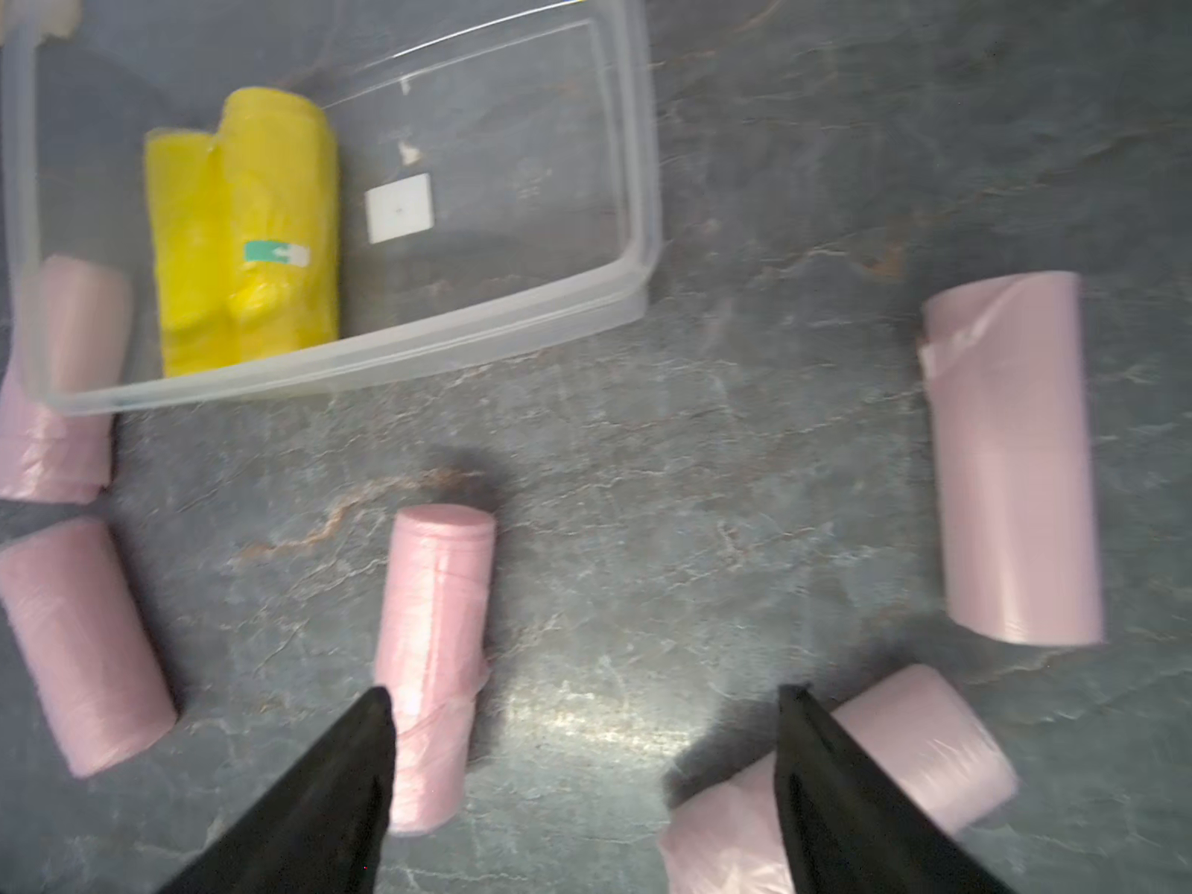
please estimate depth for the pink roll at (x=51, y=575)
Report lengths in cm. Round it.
I'd say 29 cm.
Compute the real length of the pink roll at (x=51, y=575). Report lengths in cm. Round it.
I make the pink roll at (x=51, y=575) about 13 cm.
